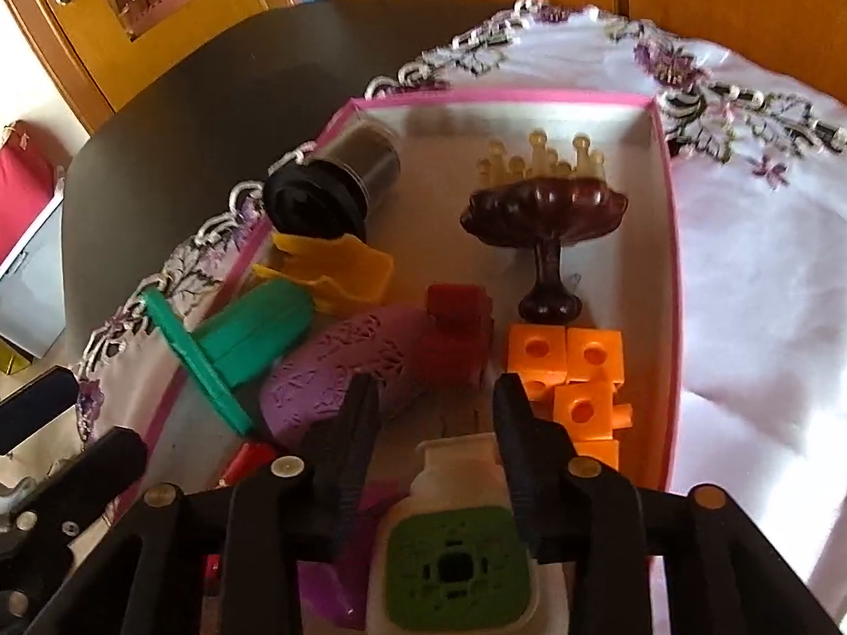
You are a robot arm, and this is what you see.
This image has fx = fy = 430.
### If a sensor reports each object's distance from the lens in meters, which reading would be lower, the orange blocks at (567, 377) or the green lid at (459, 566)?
the green lid

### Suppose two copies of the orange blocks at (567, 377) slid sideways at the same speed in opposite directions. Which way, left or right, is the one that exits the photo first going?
right

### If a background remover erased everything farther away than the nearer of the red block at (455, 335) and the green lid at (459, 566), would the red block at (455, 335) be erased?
yes

